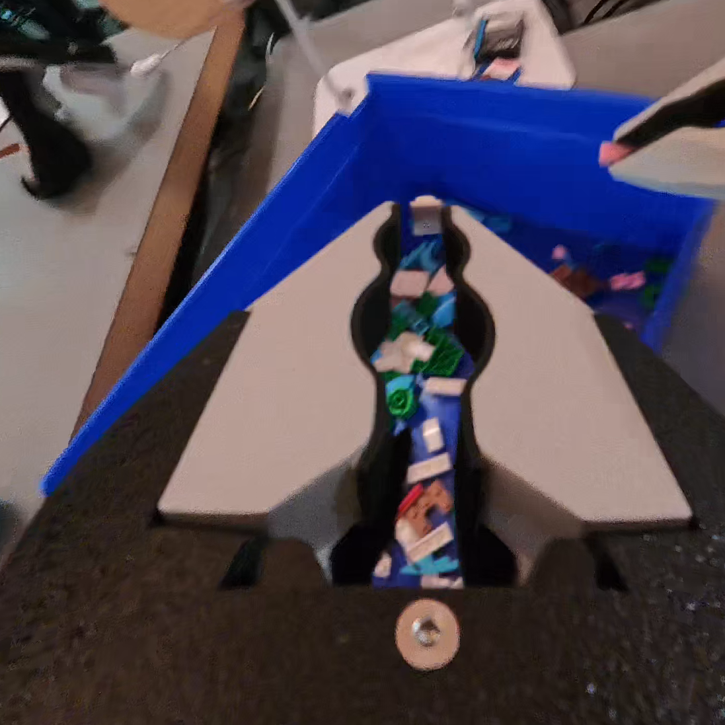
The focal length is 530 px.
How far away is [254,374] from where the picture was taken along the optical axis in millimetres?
87

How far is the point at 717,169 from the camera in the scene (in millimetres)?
127

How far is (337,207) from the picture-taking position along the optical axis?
1.059 feet

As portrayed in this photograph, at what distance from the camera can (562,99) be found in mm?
232

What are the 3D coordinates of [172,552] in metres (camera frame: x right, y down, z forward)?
(-0.021, 0.020, 0.067)

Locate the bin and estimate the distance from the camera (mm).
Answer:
(474,131), 288 mm

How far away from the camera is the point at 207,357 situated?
91 millimetres

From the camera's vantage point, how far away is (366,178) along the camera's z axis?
1.081 ft

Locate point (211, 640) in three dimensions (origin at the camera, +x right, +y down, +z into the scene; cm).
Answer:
(-1.3, 2.4, 5.7)

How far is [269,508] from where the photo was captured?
0.070 metres

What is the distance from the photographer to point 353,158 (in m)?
0.316
